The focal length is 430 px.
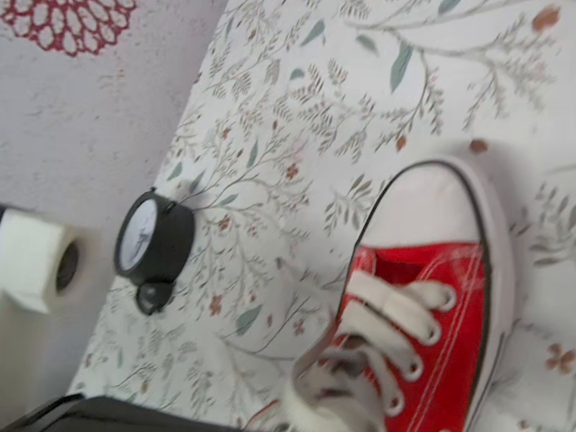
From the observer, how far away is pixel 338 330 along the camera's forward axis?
0.657 feet

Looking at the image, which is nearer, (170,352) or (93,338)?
(170,352)

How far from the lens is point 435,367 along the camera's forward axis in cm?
16.8

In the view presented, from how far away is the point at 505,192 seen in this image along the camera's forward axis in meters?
0.215

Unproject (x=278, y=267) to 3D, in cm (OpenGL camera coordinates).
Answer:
(-0.5, -3.8, -33.3)

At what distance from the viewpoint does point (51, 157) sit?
1.887ft

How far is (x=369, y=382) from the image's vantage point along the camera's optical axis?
0.172 meters

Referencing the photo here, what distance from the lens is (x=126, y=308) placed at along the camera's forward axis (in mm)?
507

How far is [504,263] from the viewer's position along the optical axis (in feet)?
0.588

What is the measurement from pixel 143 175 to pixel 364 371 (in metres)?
0.523

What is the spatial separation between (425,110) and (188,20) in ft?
1.504

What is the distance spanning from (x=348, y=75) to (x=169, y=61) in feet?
1.176

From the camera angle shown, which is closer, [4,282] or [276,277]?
[4,282]

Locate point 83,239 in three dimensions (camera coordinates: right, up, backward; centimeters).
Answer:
(-7.6, -1.0, -17.4)

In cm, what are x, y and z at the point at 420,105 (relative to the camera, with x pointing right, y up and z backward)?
(9.0, 6.7, -28.4)

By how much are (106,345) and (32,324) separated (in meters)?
0.374

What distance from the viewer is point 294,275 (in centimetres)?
31.5

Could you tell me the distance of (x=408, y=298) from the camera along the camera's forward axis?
0.191m

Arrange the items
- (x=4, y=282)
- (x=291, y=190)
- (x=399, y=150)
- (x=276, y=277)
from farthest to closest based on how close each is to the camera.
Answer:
(x=291, y=190)
(x=276, y=277)
(x=399, y=150)
(x=4, y=282)

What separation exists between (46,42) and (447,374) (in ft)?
1.879

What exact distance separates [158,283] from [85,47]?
307mm

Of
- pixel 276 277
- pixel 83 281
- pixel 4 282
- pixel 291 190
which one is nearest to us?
pixel 4 282

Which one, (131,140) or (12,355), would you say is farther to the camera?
(131,140)
